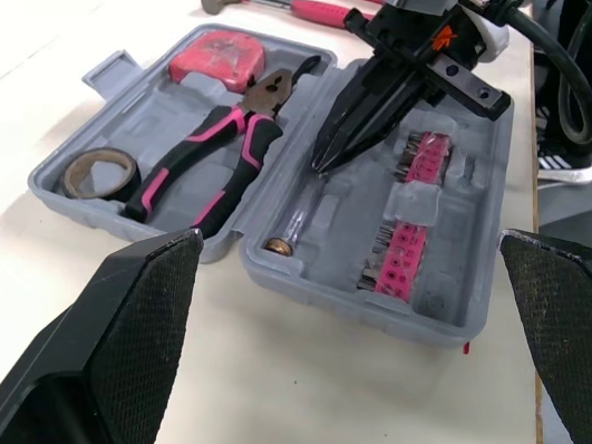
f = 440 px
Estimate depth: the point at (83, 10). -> approximately 41.0cm
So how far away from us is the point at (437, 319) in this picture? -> approximately 20.7cm
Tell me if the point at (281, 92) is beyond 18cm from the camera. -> yes
